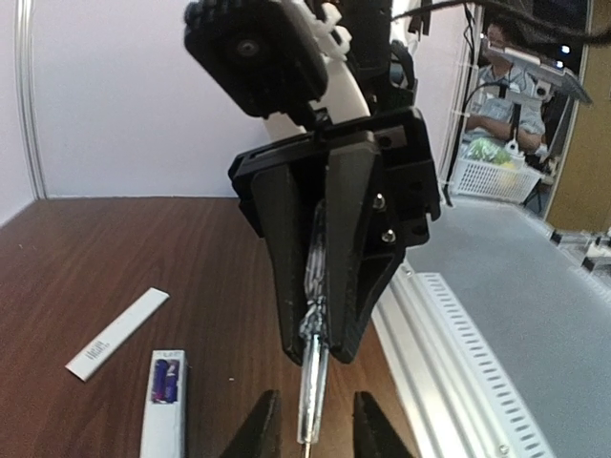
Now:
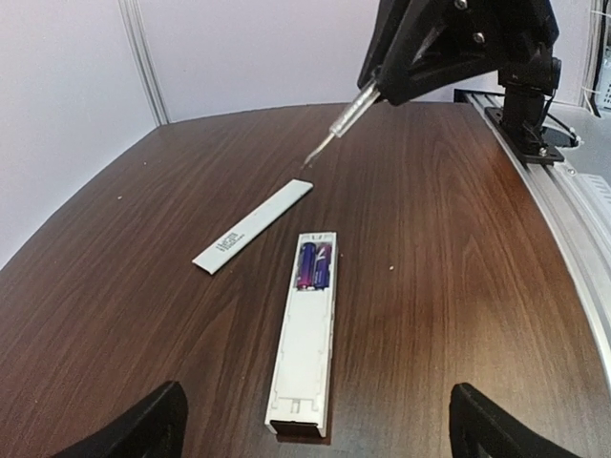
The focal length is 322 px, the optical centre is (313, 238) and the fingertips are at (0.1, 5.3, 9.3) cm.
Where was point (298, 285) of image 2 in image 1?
[152, 399]
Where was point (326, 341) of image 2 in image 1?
[177, 446]
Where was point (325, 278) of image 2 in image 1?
[173, 393]
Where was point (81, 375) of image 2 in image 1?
out of view
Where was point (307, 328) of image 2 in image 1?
[162, 435]
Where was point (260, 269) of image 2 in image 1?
[123, 378]
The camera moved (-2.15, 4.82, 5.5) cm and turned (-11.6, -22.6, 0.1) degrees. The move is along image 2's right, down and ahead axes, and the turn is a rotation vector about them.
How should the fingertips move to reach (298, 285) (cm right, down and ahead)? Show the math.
In image 1: (152, 399)
Lens distortion: too large to triangulate
Depth by eye ≈ 21.4 cm
Right of the camera = (x − centre x) × depth ÷ focal length = (298 − 313) × 21.4 ÷ 322 = -1.0 cm
Down from the camera = (y − centre y) × depth ÷ focal length = (285 − 238) × 21.4 ÷ 322 = 3.1 cm
From the fingertips = (right, down, depth) − fingertips = (-1.0, 3.1, 21.4) − (0.1, 5.3, 9.3) = (-1.1, -2.2, 12.1) cm
Between the fingers? no
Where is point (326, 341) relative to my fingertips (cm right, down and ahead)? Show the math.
In image 1: (177, 446)
Lens distortion: too large to triangulate
Depth by eye ≈ 17.7 cm
Right of the camera = (x − centre x) × depth ÷ focal length = (326 − 313) × 17.7 ÷ 322 = 0.7 cm
Down from the camera = (y − centre y) × depth ÷ focal length = (341 − 238) × 17.7 ÷ 322 = 5.7 cm
From the fingertips = (right, down, depth) − fingertips = (0.7, 5.7, 17.7) − (0.1, 5.3, 9.3) = (0.6, 0.4, 8.4) cm
Between the fingers? no
